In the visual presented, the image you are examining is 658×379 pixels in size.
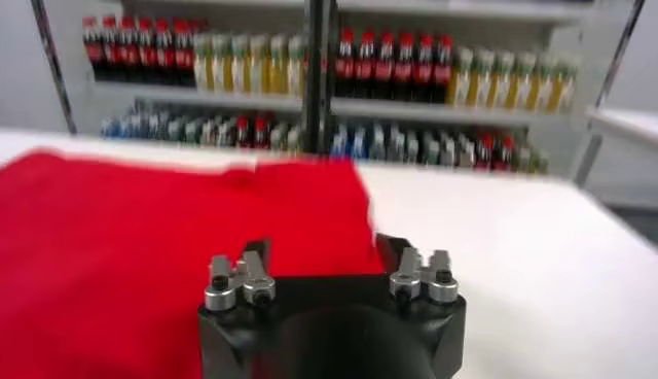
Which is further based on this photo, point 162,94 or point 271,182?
point 162,94

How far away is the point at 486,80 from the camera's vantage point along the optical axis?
1.192 meters

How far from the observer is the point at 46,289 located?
257 millimetres

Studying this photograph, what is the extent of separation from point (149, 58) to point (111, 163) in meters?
0.988

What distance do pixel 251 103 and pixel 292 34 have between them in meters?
0.404

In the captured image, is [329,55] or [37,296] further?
[329,55]

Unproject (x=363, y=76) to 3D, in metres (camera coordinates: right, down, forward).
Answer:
(0.114, -0.420, 1.240)

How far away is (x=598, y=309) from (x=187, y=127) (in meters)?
1.406

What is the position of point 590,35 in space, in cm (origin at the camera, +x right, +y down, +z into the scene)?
(87.6, -52.6, 113.3)

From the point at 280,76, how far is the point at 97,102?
0.855 m

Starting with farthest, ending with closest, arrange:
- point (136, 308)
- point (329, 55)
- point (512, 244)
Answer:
point (329, 55) → point (512, 244) → point (136, 308)

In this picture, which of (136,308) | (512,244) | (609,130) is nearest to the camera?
(136,308)

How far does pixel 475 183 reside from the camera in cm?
48.5

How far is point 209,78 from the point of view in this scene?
4.192 ft

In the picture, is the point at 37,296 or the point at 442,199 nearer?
the point at 37,296

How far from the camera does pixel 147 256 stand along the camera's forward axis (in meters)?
0.301

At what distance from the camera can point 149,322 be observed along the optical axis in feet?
0.785

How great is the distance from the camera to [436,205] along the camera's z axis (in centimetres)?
42.5

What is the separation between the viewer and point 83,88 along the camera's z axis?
132.8 cm

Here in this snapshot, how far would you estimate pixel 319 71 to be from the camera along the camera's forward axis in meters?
1.145

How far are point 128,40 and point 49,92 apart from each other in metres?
1.102

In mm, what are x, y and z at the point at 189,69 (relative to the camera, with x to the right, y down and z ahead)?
(-545, -462, 1278)

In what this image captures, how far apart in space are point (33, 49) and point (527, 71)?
2.436m
